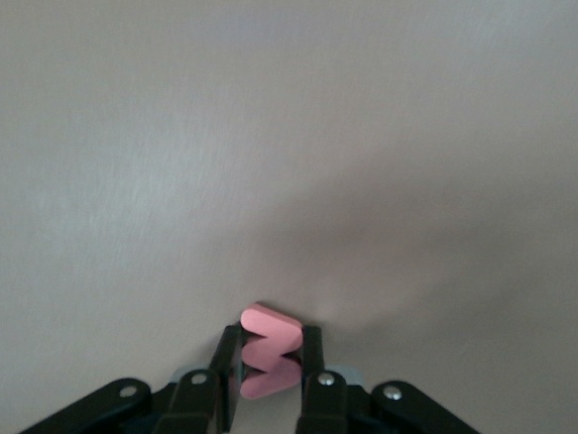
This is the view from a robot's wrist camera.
How far into the scene is the spot at pixel column 541, row 354, counting from the camera?
About 6.4 inches from the camera.
What's the depth to the spot at pixel column 245, row 339?
About 6.1 inches.
Checking: how far is the spot at pixel column 128, row 182 from my camera right now?
Depth: 6.5 inches.
Judging from the image, how far is the spot at pixel column 541, row 354 from the spot at pixel column 201, row 197?
Somewhere around 6.2 inches.
Please report the distance between the lens and the spot at pixel column 104, row 305.
I'd say 6.6 inches.
